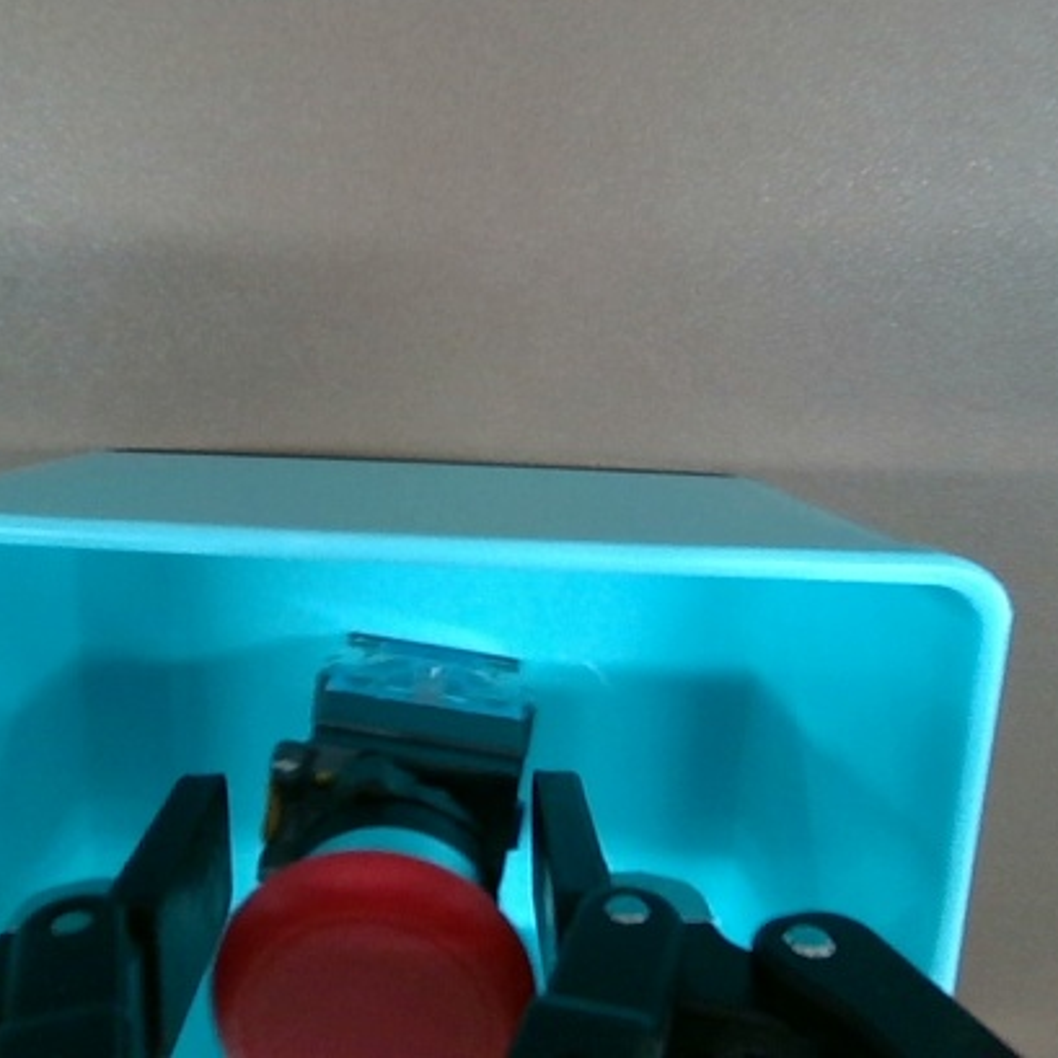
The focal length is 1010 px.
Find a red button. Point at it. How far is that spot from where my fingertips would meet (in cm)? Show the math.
Where the fingertips would meet: pixel (379, 827), depth ≈ 16.4 cm
Red button: pixel (368, 953), depth ≈ 11.4 cm
Forward = object depth − fingertip depth = 11.4 − 16.4 = -5.0 cm
Right of the fingertips ≈ 0.2 cm
Down from the fingertips ≈ -0.4 cm
Straight-line distance = √(forward² + right² + down²) = √((-5.0)² + 0.2² + (-0.4)²) = 5.0 cm
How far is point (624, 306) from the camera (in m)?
0.174
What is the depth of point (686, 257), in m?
0.172
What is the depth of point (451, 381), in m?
0.177
